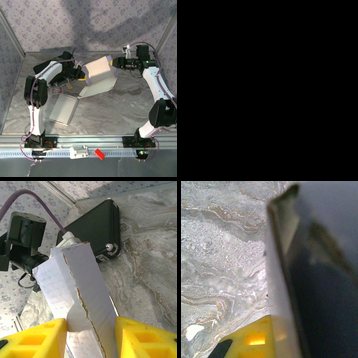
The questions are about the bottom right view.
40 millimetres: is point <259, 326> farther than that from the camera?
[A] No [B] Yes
B
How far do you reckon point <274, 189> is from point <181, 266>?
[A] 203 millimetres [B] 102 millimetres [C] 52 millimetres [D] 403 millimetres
A
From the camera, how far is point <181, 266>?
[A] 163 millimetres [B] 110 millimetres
A
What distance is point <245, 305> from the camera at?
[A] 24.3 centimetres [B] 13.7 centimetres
A
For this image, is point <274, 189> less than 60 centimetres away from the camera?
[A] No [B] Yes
B
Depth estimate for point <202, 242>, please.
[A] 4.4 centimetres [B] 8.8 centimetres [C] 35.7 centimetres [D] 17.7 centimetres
D
